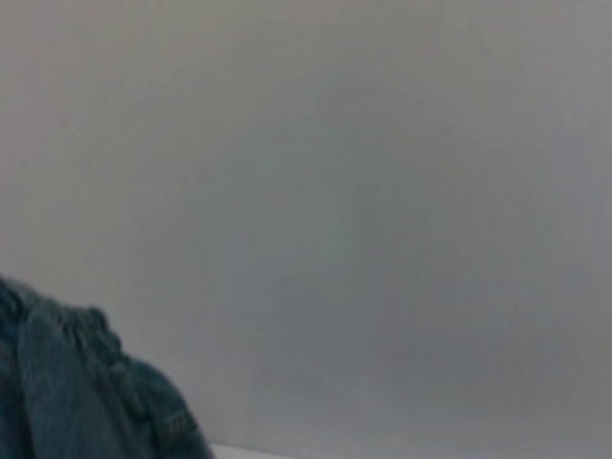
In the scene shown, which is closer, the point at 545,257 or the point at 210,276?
the point at 545,257

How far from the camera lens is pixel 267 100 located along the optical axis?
0.35 m

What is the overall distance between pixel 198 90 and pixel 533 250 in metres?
0.23

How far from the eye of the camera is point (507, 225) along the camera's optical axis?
0.30 m

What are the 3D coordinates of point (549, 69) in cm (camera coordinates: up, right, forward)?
(7.4, 10.9, 26.9)

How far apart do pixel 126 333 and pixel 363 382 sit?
0.787 ft

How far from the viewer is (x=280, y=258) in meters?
0.40

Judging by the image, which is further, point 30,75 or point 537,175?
point 30,75

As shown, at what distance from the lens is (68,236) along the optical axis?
51.7 cm

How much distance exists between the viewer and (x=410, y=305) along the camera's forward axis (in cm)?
35.4

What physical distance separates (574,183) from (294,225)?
0.17 meters

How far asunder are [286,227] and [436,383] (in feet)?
0.45

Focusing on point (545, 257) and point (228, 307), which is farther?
point (228, 307)

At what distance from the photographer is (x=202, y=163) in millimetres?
401

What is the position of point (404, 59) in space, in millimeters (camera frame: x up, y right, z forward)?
(89, 47, 302)

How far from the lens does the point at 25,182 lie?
0.52 meters

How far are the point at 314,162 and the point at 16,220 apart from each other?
0.34m

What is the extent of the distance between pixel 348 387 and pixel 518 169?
19.7cm

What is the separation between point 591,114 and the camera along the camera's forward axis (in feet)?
0.88

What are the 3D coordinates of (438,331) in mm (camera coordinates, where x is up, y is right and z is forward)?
(-61, 76, 350)

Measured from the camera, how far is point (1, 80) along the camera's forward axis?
48.3 cm
